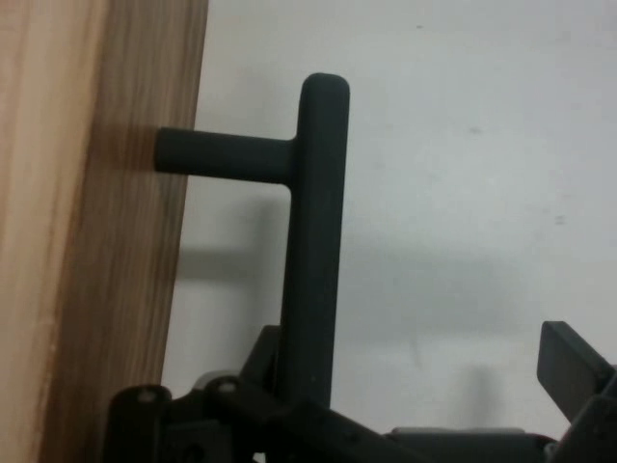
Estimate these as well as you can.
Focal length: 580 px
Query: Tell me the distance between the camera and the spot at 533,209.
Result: about 9.7 in
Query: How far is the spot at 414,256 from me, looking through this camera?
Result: about 9.5 in
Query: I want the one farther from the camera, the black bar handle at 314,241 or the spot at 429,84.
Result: the spot at 429,84
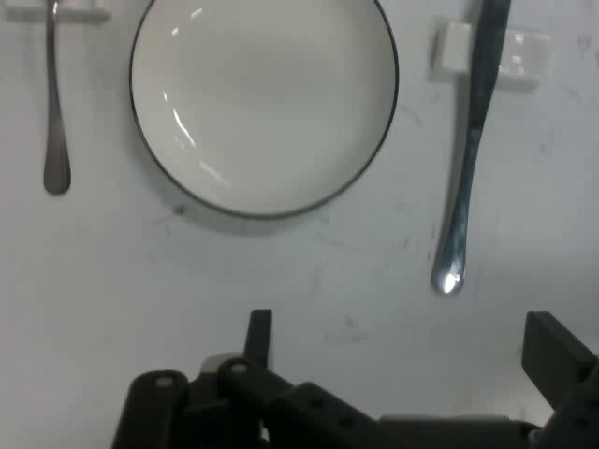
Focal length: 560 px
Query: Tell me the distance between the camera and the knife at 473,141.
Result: about 16.3 in
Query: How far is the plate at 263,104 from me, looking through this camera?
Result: about 16.4 in
